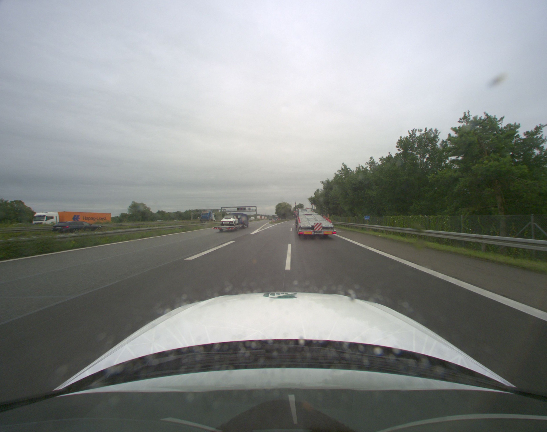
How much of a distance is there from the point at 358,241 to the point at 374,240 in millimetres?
1124

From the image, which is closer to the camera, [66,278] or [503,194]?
[66,278]

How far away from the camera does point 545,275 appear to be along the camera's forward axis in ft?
16.8

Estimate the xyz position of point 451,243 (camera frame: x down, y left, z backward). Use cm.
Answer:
(161, -993, -1166)

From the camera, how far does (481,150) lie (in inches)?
534

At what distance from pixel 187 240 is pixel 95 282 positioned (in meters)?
10.1

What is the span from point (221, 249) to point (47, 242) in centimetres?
783

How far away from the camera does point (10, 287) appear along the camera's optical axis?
4.67 metres

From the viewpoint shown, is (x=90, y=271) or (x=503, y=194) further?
(x=503, y=194)

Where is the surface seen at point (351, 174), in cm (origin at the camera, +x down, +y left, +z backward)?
(-689, -1275, -3530)

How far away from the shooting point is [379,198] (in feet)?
78.9

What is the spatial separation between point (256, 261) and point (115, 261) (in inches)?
205

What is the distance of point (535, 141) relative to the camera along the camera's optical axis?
14.0 metres

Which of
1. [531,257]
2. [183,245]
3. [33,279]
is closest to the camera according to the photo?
[33,279]

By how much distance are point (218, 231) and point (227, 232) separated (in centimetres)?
225

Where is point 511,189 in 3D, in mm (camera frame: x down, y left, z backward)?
(-1373, -12990, -11334)

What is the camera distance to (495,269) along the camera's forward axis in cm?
575

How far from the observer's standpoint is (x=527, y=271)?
5.54m

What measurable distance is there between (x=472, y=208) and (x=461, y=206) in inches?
96.0

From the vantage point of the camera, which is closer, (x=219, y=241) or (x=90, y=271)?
(x=90, y=271)

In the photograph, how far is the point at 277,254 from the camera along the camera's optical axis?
8762mm

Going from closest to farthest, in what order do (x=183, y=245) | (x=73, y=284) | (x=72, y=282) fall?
(x=73, y=284) < (x=72, y=282) < (x=183, y=245)

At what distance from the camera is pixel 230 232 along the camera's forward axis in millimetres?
21185
